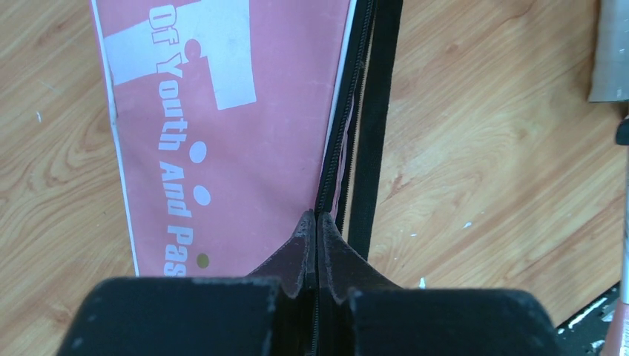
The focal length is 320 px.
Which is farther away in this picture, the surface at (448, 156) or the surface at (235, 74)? The surface at (448, 156).
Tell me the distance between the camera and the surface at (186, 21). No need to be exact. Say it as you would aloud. Twenty-one centimetres.
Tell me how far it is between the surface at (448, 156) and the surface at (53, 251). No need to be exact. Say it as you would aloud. Thirty-one centimetres.
